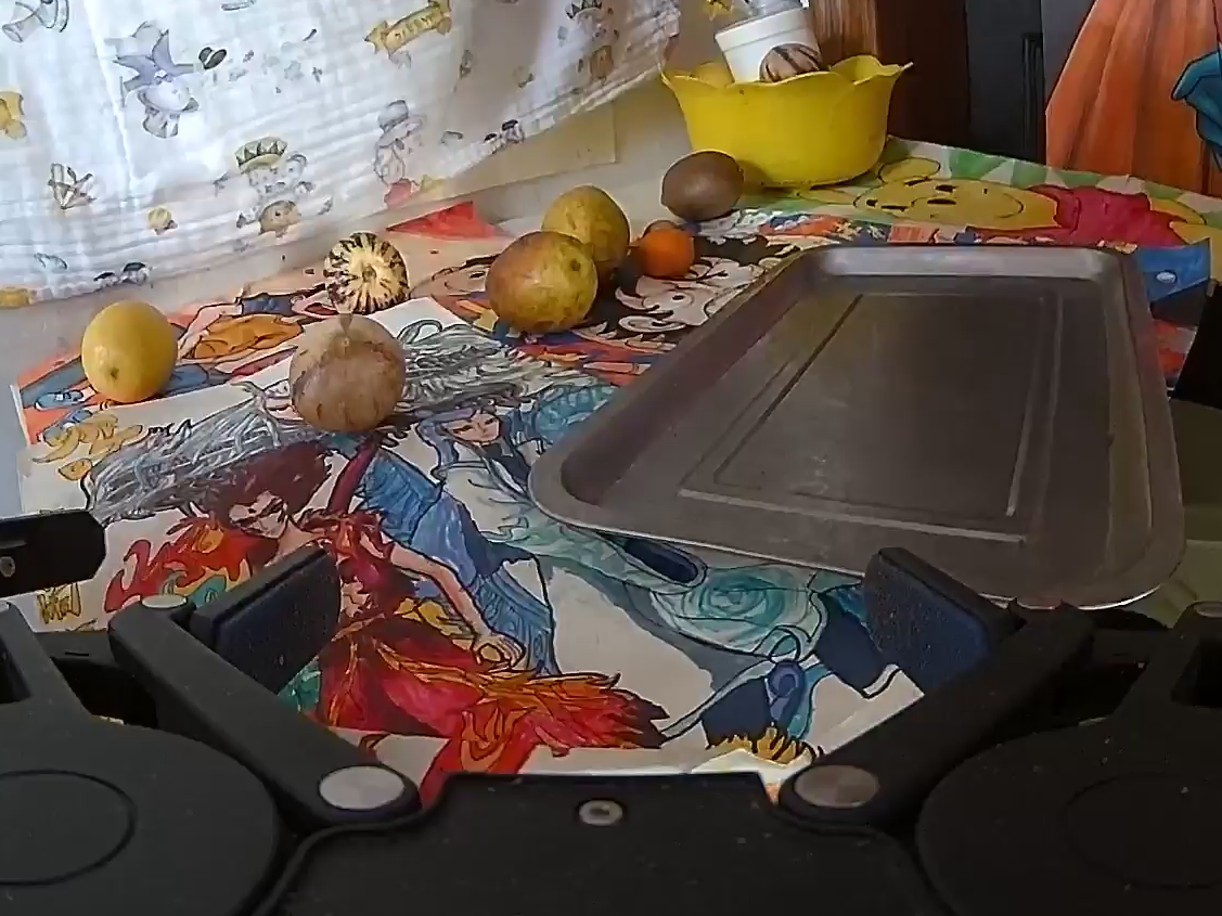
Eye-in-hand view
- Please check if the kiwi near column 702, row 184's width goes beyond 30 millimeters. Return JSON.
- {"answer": true}
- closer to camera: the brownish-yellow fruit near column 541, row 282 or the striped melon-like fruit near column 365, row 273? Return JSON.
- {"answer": "brownish-yellow fruit"}
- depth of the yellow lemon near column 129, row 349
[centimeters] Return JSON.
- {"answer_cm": 37.3}
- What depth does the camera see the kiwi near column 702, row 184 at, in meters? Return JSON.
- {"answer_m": 0.583}
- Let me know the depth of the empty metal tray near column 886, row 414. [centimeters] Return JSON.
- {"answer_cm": 29.5}
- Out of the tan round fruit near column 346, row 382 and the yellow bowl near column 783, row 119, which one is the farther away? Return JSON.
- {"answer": "yellow bowl"}
